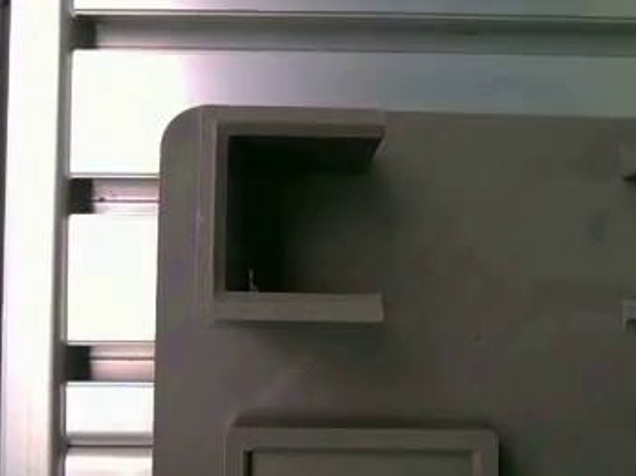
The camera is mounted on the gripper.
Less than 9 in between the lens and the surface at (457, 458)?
Yes.

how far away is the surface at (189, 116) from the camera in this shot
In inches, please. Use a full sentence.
Measured from the camera, the surface at (189, 116) is 6.7 in away.

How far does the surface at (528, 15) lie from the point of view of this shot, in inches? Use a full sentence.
The surface at (528, 15) appears at a camera distance of 7.0 in.

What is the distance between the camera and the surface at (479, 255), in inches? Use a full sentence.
The distance between the lens and the surface at (479, 255) is 6.6 in.

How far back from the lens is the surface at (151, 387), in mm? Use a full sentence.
The surface at (151, 387) has a depth from the camera of 170 mm.

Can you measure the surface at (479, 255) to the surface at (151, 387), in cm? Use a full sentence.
In the real scene, the surface at (479, 255) and the surface at (151, 387) are separated by 8.3 cm, point to point.

